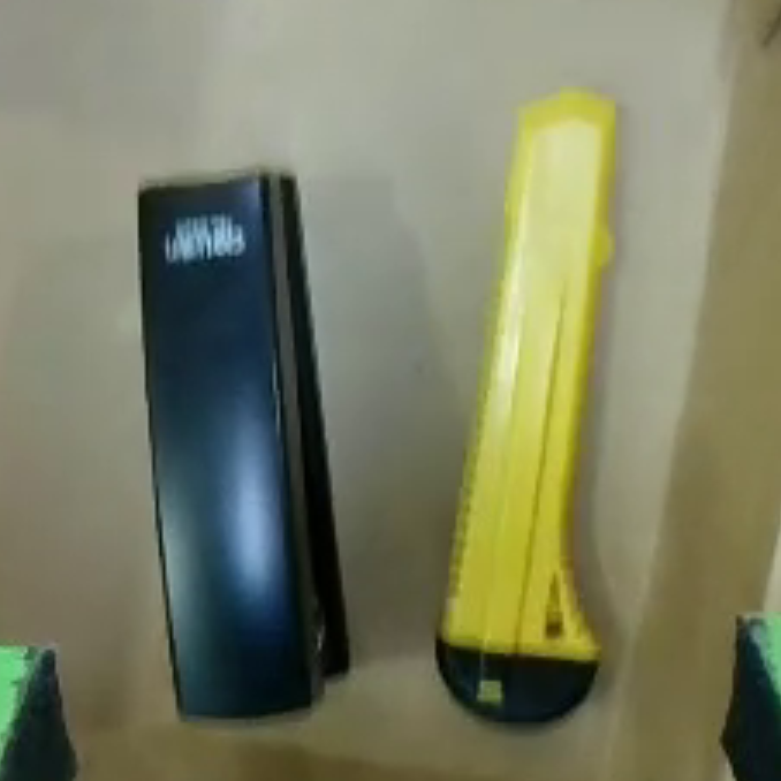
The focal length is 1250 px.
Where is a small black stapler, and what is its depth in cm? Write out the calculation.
Position in the image: (233, 457)
Edge pixels: (207, 181), (266, 717)
Size in the image = √((266 − 207)² + (717 − 181)²) = 539 px
Actual size ≈ 10.8 cm
Distance = focal length × actual size ÷ size in the image = 1250 × 10.8 ÷ 539 = 25.0 cm
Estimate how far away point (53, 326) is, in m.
0.290
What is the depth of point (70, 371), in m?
0.290
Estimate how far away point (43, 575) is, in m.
0.293
